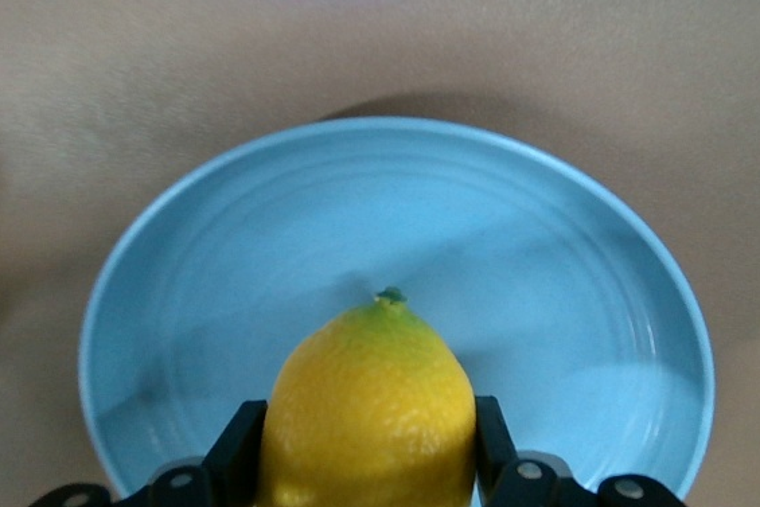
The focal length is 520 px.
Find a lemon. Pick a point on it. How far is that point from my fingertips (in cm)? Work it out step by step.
Where the fingertips would meet: pixel (369, 417), depth ≈ 16.4 cm
Lemon: pixel (369, 441), depth ≈ 12.1 cm
Ahead = object depth − fingertip depth = 12.1 − 16.4 = -4.3 cm
Right of the fingertips ≈ 0.3 cm
Down from the fingertips ≈ -1.0 cm
Total distance = √(ahead² + right² + down²) = √((-4.3)² + 0.3² + (-1.0)²) = 4.4 cm
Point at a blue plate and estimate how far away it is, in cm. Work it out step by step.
Pixel: (566, 312)
Edge pixels: (89, 305), (697, 306)
Size in pixels = √((697 − 89)² + (306 − 305)²) = 608 px
Real size ≈ 18.5 cm
Depth = focal length × real size ÷ size in pixels = 520 × 18.5 ÷ 608 = 15.8 cm
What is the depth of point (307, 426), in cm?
12.6
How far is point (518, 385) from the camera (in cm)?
18.5
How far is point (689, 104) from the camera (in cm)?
15.7
